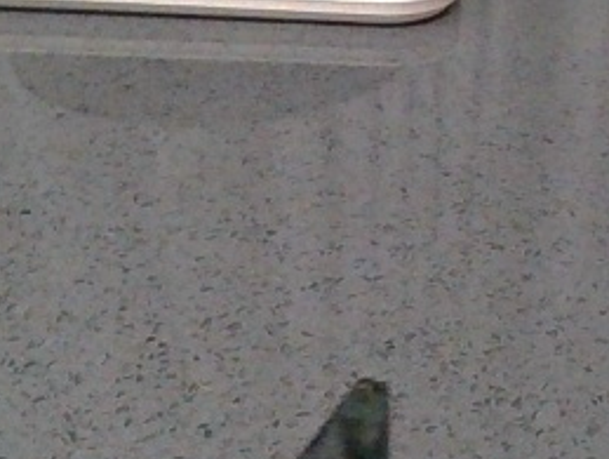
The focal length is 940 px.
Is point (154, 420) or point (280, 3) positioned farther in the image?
point (280, 3)

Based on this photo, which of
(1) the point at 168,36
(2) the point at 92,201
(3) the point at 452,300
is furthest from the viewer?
(1) the point at 168,36

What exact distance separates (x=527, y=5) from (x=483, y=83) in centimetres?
9.3

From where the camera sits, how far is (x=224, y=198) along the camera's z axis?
0.288 meters

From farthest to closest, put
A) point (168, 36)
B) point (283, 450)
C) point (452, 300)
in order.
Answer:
point (168, 36)
point (452, 300)
point (283, 450)

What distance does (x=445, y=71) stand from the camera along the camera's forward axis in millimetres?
366

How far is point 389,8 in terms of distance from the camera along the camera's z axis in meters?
0.401

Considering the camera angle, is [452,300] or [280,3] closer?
[452,300]

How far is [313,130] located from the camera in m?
0.325

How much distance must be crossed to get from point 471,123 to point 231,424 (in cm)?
16.2

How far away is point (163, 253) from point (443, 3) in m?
0.205

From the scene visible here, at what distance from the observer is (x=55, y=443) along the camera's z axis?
20.5 cm

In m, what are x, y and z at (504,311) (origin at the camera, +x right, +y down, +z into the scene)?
(0.051, 0.021, 0.235)

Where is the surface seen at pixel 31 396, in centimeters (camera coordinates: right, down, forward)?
(-6.0, 3.7, 21.8)

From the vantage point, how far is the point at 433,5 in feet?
1.330

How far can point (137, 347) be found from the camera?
0.230m

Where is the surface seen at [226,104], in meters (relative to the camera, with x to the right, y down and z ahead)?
(-0.027, -0.046, 0.346)

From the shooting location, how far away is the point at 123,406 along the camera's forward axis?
0.214m

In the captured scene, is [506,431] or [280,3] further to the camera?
[280,3]

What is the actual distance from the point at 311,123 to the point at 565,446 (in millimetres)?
168

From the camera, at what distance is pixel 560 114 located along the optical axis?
0.331m

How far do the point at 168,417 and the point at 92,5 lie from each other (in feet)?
0.879
